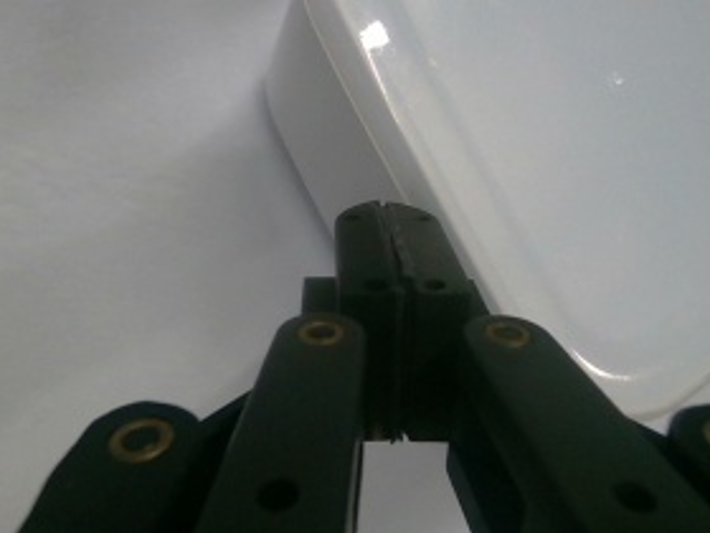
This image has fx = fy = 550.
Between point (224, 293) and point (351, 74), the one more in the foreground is point (351, 74).
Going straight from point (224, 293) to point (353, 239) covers 52 mm.
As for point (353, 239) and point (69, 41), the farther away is point (69, 41).
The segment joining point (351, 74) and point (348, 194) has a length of 33 mm.
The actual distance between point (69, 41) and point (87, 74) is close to 10 mm.
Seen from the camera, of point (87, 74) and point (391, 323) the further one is point (87, 74).
